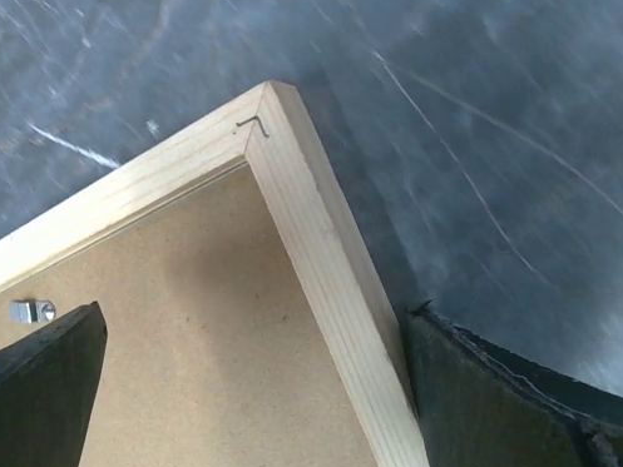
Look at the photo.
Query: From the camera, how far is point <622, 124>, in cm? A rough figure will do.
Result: roughly 14 centimeters
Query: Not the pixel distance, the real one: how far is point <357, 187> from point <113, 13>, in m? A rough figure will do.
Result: roughly 0.10 meters
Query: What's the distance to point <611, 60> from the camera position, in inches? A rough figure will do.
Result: roughly 5 inches
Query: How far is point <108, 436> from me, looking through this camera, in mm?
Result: roughly 191 millimeters
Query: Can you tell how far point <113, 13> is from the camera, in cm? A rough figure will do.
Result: roughly 18 centimeters
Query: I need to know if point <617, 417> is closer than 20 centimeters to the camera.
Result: yep
